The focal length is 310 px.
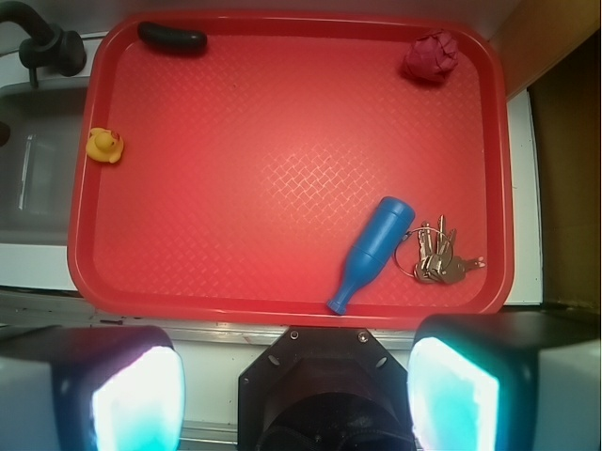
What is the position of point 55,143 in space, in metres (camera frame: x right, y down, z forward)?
(-0.247, -0.093, 0.314)

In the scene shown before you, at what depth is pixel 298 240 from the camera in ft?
0.964

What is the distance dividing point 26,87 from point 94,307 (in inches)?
10.28

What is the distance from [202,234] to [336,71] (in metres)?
0.211

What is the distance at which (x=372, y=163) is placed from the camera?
30.0 cm

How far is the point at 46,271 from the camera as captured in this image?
0.994 ft

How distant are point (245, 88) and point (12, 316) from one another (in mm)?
340

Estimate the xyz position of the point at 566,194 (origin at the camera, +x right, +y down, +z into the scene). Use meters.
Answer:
(0.270, -0.035, 0.275)

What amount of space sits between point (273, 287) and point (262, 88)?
19.7 centimetres

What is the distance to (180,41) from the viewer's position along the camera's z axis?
0.982 ft

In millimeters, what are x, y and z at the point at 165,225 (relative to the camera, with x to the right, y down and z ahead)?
(-116, -4, 297)

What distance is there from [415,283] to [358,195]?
0.323 ft

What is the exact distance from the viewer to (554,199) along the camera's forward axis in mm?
289

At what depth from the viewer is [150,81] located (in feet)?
1.019

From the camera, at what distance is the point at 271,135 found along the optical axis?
0.997 ft

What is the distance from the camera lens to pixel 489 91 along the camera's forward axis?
30.0 cm

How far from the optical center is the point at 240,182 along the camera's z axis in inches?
11.80

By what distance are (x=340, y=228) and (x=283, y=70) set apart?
0.558 ft
